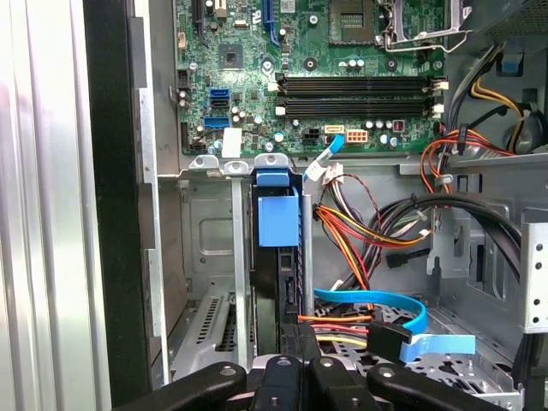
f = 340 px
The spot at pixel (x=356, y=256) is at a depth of 266 mm.
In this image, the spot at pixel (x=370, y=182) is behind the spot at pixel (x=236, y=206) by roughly 153 mm.
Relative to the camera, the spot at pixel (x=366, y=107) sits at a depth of 307 mm.
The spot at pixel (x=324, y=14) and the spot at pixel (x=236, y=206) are 226 mm apart.
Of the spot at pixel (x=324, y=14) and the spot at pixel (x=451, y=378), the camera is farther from the spot at pixel (x=324, y=14).
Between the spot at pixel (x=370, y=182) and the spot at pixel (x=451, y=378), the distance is 178 mm.
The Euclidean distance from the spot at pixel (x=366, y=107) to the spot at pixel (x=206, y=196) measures 170 mm.
